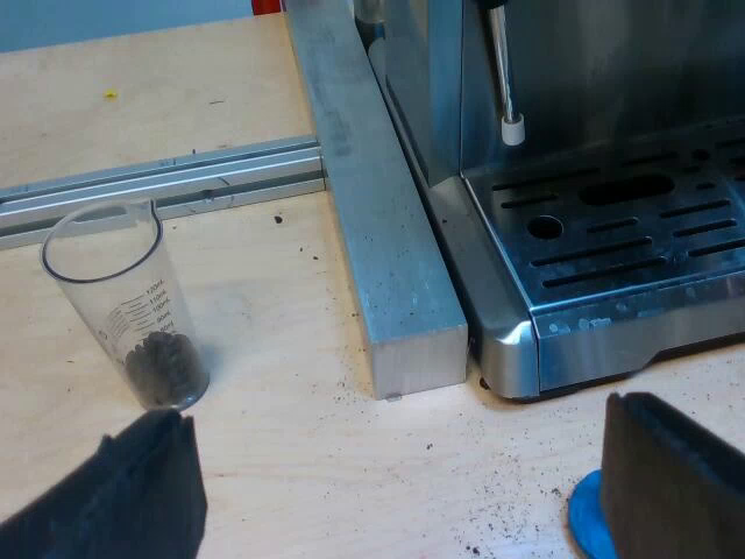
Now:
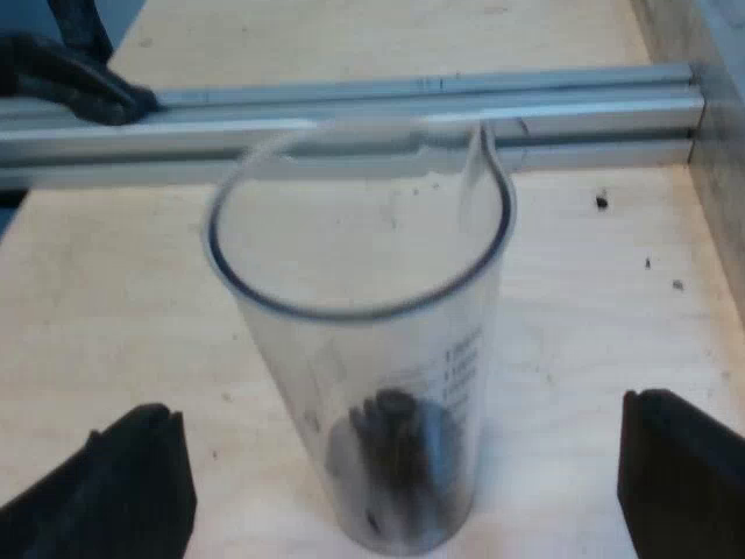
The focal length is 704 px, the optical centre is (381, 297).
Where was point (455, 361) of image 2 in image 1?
[153, 298]
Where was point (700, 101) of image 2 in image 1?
[317, 156]
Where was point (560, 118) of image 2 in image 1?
[245, 175]
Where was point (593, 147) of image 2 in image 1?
[270, 188]
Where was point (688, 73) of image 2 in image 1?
[314, 140]
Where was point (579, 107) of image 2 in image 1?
[254, 168]
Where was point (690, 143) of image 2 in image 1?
[322, 179]
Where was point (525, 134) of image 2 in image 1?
[229, 186]
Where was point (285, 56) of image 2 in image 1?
[76, 151]
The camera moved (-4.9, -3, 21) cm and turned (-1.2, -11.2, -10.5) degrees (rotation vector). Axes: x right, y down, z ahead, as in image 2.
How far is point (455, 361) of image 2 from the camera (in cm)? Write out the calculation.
In image 1: (153, 298)
Lens distortion: small
Corrected for the turn = (153, 298) rotated by (1.2, 11.2, 10.5) degrees = (302, 256)
Shift in x = 302 − 455 = -153 px
Pixels from centre = 302 − 381 = -79 px
Depth = (focal length × move right − pixels from centre × move ahead) / shift = (704 × (-4.9) − (-79) × 21) / (-153) = (-3449.6 − (-1659)) / (-153) = -1790.6 / (-153) = 11.7 cm
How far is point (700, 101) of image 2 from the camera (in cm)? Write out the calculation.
In image 1: (317, 156)
Lens distortion: small
Corrected for the turn = (317, 156) rotated by (1.2, 11.2, 10.5) degrees = (483, 143)
Shift in x = 483 − 700 = -217 px
Pixels from centre = 483 − 381 = 102 px
Depth = (focal length × move right − pixels from centre × move ahead) / shift = (704 × (-4.9) − 102 × 21) / (-217) = (-3449.6 − 2142) / (-217) = -5591.6 / (-217) = 25.8 cm
